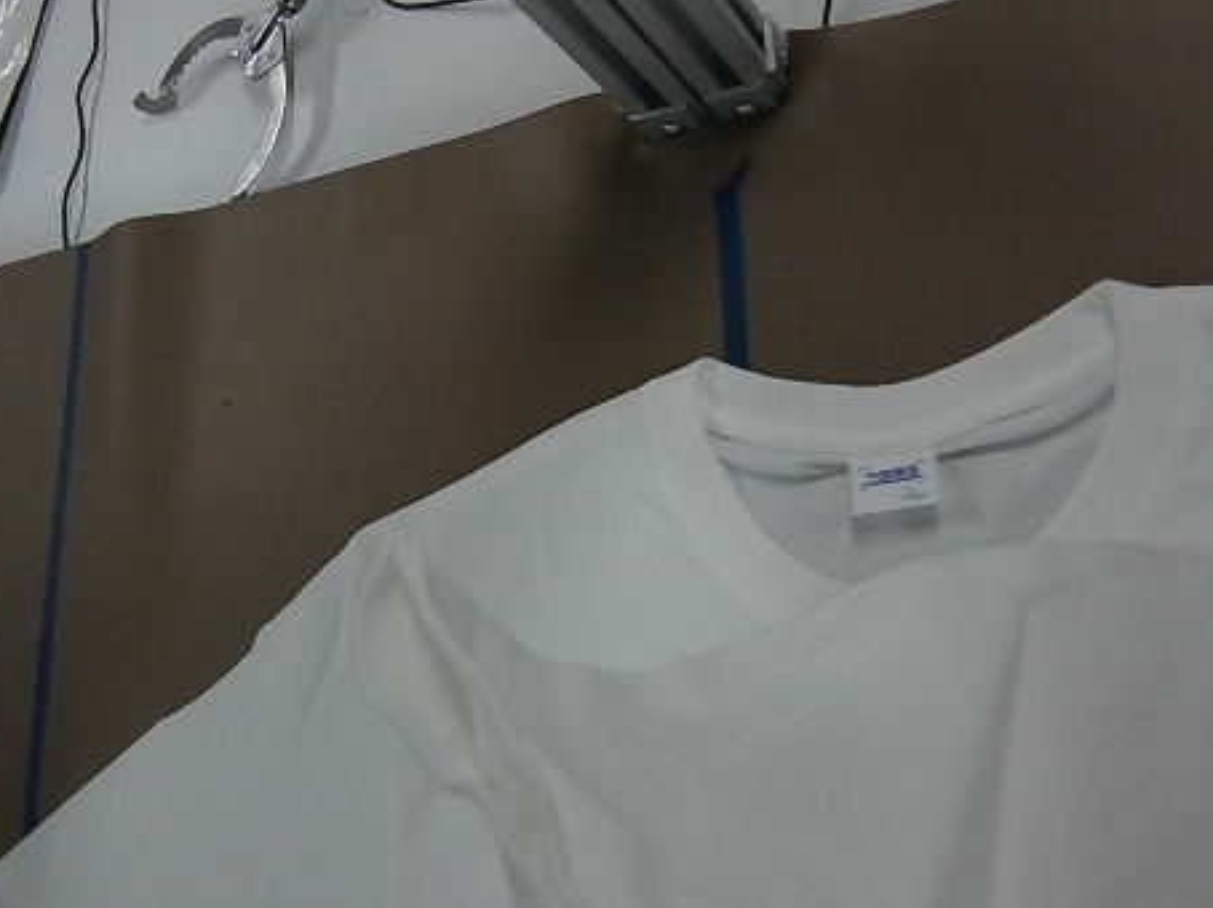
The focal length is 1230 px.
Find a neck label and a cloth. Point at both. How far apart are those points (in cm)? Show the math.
Neck label: at (896, 482), depth ≈ 45.0 cm
Cloth: at (987, 743), depth ≈ 41.3 cm
Gap across the image ≈ 8.6 cm
Depth gap = 45.0 − 41.3 = 3.7 cm
Straight-line distance = √(gap across the image² + depth gap²) = √(8.6² + 3.7²) = 9.4 cm
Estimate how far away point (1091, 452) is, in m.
0.42
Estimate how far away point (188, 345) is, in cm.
66.4
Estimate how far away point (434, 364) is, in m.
0.57
